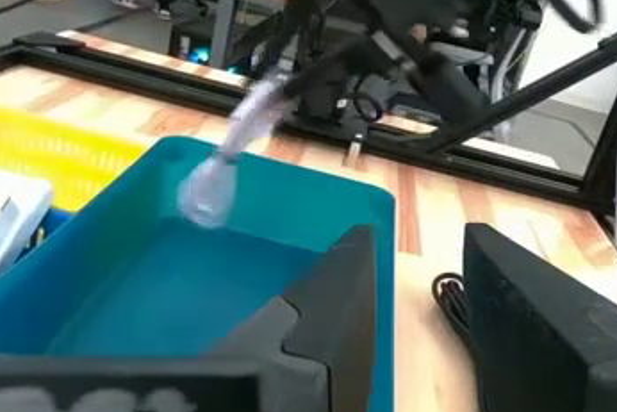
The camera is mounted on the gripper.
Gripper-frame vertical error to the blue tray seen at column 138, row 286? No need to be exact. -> The TCP, moving up or down in the end effector's frame to center on the blue tray seen at column 138, row 286, needs to go 16 centimetres down.
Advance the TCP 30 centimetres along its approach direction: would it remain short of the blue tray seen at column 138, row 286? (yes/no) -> No
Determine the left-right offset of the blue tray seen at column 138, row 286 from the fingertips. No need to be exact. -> For the blue tray seen at column 138, row 286: 17 centimetres left.
